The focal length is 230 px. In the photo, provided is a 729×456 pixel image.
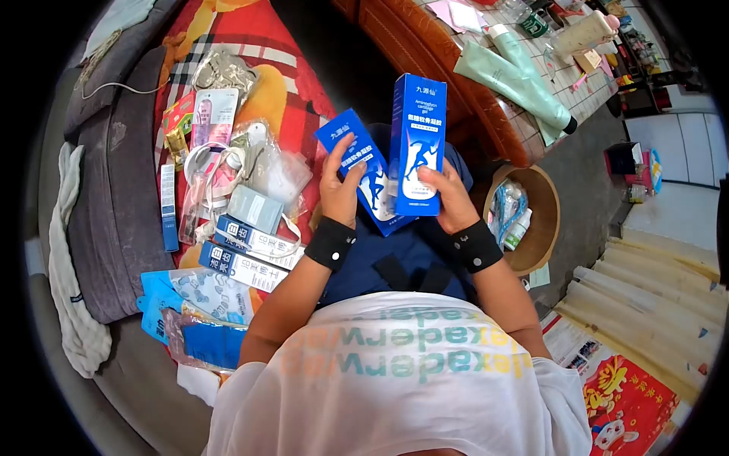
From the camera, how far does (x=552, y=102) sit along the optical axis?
0.297 m

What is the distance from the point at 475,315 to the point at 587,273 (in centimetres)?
141.6

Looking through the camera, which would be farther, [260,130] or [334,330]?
[260,130]

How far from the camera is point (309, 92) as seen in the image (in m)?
0.383

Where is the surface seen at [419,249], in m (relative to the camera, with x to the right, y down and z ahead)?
(0.060, 0.027, 0.369)

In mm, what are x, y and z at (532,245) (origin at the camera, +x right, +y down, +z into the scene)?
(609, 51, 807)

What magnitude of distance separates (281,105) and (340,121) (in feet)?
0.595

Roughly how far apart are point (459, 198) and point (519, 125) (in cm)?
23.7

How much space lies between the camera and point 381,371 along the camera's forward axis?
0.545ft

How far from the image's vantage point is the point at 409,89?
0.821 ft

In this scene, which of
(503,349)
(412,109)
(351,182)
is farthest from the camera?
(351,182)

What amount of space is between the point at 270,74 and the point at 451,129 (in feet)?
1.485

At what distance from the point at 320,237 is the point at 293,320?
0.117 m

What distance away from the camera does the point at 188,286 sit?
343mm

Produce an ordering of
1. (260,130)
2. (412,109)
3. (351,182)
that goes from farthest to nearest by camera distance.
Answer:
(260,130)
(351,182)
(412,109)

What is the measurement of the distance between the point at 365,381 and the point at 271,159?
376mm

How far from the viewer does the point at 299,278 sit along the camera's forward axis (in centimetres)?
28.4

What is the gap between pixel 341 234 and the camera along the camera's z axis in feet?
0.994

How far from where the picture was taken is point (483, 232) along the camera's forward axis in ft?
0.967

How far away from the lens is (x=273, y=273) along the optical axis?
0.387 metres

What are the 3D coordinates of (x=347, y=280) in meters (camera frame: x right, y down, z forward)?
(-0.052, 0.072, 0.344)

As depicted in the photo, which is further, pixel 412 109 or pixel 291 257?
pixel 291 257

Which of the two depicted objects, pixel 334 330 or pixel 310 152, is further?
pixel 310 152
